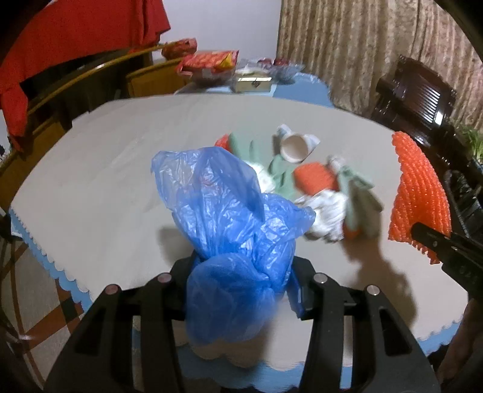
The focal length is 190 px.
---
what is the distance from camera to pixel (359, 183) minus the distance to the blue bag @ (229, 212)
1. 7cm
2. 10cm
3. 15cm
3
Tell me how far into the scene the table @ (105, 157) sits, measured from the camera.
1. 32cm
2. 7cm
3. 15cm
1
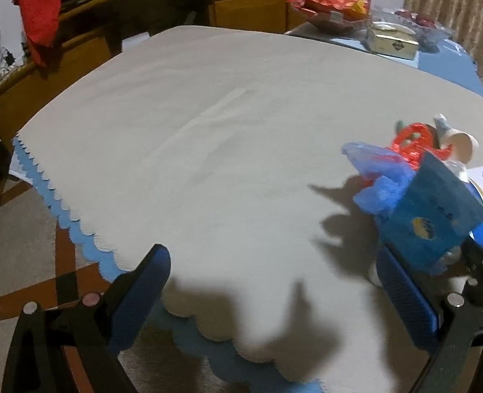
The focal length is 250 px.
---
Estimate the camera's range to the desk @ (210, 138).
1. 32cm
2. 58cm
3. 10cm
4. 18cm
1
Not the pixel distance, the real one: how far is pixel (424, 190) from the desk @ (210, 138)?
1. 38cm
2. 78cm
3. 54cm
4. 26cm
4
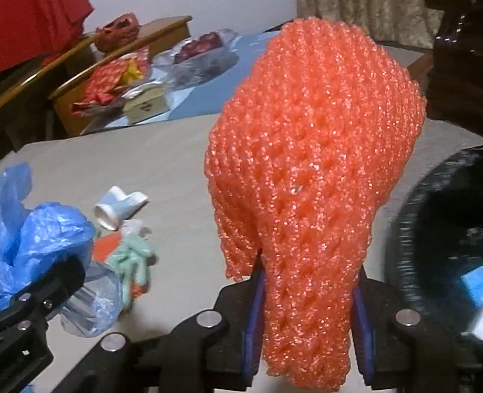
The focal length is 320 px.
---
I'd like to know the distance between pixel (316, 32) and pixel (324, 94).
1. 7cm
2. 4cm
2
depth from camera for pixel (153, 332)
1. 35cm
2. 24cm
1
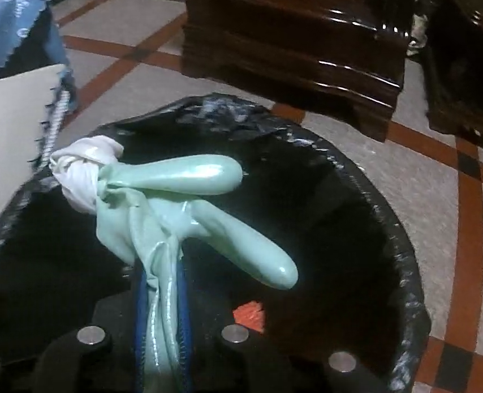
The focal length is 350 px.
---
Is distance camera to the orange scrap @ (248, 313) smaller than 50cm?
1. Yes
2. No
1
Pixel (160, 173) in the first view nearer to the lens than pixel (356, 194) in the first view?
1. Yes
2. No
1
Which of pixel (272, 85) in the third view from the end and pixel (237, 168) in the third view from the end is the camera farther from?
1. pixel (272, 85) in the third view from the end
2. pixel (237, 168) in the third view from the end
1
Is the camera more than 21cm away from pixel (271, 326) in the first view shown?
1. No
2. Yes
1
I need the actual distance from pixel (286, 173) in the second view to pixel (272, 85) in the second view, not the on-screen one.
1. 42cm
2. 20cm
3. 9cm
2
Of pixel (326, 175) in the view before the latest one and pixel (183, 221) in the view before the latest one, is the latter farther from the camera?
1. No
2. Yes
2
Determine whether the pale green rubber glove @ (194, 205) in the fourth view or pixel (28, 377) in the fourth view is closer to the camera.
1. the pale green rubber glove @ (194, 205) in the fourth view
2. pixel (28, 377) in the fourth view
2
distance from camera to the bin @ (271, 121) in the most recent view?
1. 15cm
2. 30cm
2
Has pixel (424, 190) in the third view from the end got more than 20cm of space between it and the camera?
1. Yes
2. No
2
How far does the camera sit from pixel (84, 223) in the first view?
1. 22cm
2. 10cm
1
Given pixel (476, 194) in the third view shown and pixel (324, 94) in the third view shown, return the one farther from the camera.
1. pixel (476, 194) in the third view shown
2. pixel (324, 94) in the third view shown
1
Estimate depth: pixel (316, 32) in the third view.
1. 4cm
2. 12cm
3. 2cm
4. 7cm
2
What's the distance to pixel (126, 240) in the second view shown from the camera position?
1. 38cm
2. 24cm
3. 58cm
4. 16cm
2
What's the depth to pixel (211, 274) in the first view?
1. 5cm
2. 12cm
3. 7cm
3
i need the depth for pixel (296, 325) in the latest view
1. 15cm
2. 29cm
2
